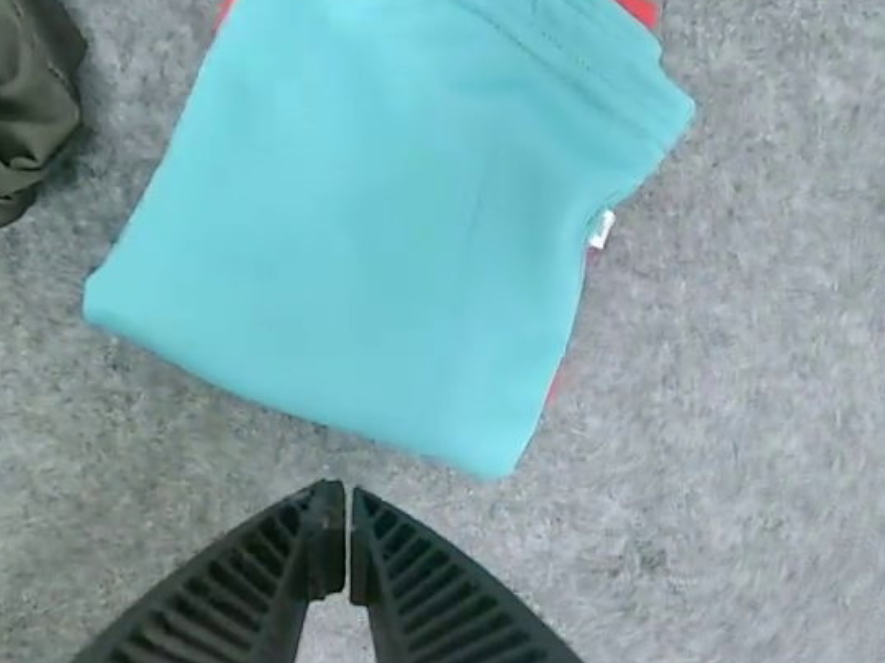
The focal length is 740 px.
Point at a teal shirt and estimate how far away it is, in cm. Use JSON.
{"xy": [351, 248], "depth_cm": 22.8}
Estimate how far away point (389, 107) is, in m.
0.229
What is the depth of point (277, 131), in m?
0.222
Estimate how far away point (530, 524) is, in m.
0.312
